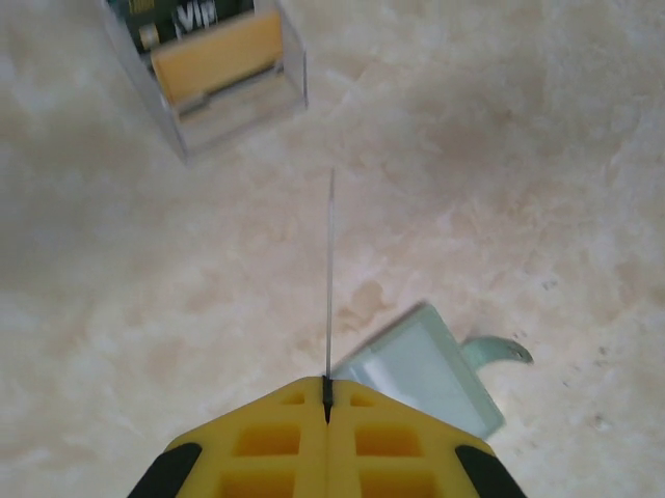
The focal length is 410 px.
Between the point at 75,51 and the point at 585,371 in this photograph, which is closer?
the point at 75,51

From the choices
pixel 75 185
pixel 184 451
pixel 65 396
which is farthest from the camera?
pixel 75 185

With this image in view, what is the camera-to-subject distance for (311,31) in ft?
1.10

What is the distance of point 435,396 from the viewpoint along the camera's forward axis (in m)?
0.29

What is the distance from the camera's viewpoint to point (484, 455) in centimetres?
6.1

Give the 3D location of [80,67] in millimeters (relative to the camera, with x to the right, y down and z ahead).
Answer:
(-174, -131, 286)

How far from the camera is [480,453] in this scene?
61 millimetres

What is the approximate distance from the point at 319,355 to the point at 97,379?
0.14 meters

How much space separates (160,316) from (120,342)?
0.03m

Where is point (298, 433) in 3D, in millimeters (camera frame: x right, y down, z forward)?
(-5, 31, 69)

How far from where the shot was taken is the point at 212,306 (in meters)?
0.27

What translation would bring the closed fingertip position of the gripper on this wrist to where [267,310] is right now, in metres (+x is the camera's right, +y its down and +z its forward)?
(-0.041, 0.006, 0.188)

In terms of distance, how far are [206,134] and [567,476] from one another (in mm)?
372

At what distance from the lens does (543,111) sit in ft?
1.23

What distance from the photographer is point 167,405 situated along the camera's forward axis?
0.26 m

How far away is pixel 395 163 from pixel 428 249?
7.4cm

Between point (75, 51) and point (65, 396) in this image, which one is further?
point (75, 51)

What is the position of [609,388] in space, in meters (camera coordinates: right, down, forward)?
(0.231, 0.111, 0.329)

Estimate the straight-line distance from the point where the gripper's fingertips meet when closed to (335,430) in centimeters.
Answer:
2.6

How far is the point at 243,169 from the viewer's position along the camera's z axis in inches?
11.74

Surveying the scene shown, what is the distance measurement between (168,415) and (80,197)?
0.505 ft

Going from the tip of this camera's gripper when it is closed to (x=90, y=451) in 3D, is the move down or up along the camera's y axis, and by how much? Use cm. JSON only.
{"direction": "down", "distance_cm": 8.5}

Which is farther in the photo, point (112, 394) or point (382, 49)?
point (382, 49)

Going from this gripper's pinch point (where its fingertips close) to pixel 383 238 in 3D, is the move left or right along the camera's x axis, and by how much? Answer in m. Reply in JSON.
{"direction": "right", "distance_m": 0.044}

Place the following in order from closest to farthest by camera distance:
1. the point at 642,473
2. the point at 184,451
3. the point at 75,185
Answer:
the point at 184,451 < the point at 75,185 < the point at 642,473

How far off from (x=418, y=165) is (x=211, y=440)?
301 mm

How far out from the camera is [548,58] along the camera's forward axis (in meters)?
0.39
